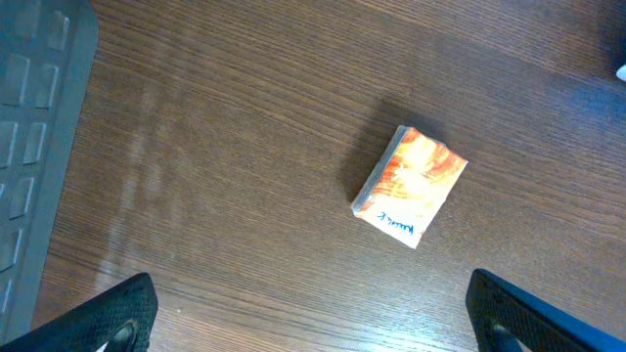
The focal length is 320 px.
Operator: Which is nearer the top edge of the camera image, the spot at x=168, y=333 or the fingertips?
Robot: the fingertips
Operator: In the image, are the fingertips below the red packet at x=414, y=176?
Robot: yes
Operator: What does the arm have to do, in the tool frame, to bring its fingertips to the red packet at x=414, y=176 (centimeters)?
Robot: 7.0 cm to the right / 2.4 cm down / 12.7 cm forward
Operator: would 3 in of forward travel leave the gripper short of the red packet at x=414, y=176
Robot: yes
